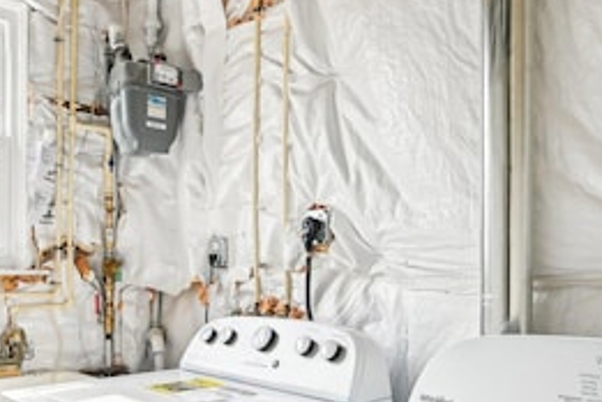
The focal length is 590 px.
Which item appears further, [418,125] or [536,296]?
[418,125]

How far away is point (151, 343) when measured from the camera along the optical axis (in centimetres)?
219

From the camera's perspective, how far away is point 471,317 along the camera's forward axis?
136 centimetres

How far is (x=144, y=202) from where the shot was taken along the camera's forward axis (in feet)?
7.39

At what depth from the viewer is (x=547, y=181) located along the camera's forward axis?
1.28 m

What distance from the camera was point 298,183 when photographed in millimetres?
1766

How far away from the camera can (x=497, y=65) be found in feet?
4.20

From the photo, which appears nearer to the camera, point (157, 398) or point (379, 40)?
point (157, 398)

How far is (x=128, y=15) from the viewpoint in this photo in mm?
2364

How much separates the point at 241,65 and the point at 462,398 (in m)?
1.34

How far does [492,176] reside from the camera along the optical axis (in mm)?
1247

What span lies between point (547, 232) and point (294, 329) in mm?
601

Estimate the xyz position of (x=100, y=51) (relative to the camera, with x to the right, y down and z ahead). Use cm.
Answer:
(-77, -55, 227)

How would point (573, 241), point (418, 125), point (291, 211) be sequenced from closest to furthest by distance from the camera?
point (573, 241) → point (418, 125) → point (291, 211)

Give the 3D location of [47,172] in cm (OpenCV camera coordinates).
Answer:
(-92, -9, 209)

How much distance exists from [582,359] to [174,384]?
904 millimetres

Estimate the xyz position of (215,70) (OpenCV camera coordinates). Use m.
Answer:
(-0.31, -0.44, 2.13)

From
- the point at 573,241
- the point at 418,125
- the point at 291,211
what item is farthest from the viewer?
the point at 291,211

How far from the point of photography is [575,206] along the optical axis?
1239mm

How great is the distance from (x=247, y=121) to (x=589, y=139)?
3.45ft

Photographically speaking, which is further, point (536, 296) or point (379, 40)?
point (379, 40)

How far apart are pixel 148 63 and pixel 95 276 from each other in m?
0.80

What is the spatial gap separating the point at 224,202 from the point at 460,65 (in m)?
0.91
